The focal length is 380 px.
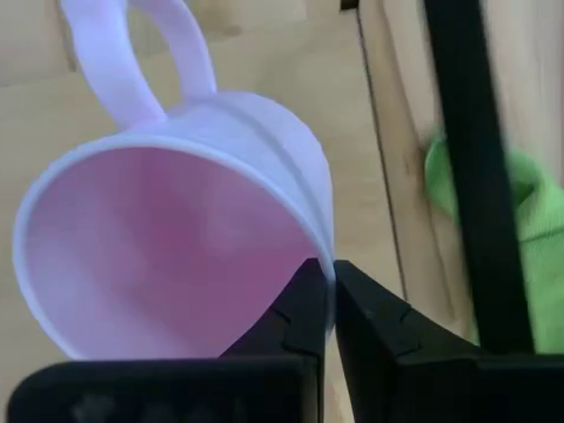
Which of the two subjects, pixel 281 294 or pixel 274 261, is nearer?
pixel 281 294

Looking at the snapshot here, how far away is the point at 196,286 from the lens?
0.468 ft

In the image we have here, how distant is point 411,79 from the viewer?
0.790 ft

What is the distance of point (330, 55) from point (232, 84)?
2.20 inches

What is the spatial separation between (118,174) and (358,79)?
5.46 inches

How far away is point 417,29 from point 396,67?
2.7cm

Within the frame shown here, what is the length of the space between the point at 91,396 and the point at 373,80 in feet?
0.800

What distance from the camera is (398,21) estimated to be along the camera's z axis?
0.240m

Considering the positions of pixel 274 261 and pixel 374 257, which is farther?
pixel 374 257

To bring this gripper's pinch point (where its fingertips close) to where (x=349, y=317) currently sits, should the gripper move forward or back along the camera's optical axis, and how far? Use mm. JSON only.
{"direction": "back", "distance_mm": 24}

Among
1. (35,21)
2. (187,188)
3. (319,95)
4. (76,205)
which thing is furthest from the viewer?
(35,21)

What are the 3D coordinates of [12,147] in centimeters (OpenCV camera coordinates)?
(-15.7, -3.7, 22.8)

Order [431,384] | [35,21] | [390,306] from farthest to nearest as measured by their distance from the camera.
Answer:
[35,21], [390,306], [431,384]

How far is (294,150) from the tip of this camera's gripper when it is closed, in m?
0.040

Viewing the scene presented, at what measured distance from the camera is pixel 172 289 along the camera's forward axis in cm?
13.8

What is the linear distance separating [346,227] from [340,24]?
110mm

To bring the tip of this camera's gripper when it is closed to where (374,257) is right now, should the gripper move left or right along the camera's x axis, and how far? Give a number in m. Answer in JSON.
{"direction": "right", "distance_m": 0.035}

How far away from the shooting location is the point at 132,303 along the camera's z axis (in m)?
0.127

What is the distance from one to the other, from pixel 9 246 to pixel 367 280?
0.753 feet

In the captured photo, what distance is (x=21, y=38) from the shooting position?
0.887 ft

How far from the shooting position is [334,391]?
25.7 cm

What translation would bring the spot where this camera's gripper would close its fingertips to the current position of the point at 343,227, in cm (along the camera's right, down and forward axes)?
(1.8, -1.0, 10.0)

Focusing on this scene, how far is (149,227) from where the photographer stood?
137 millimetres

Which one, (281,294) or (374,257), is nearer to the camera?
(281,294)

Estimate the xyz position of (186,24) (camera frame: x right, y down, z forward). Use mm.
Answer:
(-29, -57, 117)

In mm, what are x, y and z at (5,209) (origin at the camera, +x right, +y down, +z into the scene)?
(-163, -1, 231)

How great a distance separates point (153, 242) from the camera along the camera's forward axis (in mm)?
138
